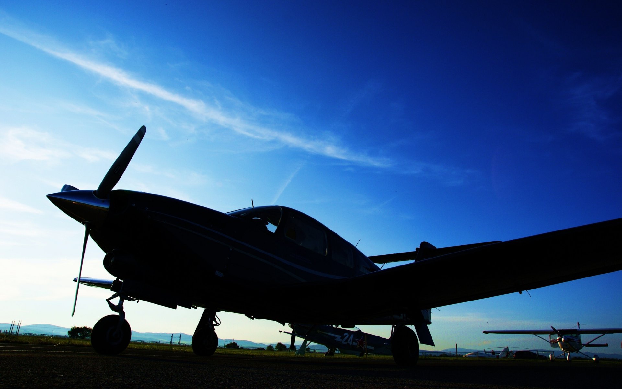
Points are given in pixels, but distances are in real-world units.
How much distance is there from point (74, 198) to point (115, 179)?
0.58 meters

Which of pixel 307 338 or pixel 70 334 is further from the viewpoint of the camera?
pixel 70 334

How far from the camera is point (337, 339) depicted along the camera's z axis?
2288 centimetres

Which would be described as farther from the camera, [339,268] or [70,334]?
[70,334]

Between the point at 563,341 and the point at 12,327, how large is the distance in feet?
177

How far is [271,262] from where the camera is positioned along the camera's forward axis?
20.2ft

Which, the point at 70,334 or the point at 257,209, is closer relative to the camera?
the point at 257,209

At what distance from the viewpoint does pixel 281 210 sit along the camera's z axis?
677cm

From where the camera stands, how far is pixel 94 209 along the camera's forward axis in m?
4.85

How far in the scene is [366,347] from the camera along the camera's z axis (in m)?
24.8

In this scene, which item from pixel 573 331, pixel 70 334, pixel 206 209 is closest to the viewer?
pixel 206 209

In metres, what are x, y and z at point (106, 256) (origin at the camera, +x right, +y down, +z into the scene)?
(-3.16, 0.96, 5.25)

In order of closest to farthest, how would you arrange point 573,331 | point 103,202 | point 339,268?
point 103,202 < point 339,268 < point 573,331

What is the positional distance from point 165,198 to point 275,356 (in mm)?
13744

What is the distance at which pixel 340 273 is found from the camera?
7754 millimetres

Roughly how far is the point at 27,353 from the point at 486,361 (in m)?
20.5

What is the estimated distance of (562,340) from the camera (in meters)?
40.9

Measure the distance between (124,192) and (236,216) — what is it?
1995mm

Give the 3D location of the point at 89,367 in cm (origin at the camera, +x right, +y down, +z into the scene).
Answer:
(-229, 179, 353)

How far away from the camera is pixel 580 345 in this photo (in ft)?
135

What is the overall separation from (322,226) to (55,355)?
504 centimetres

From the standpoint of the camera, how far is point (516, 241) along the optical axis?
482cm

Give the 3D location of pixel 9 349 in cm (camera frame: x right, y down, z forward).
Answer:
(-547, 282, 618)
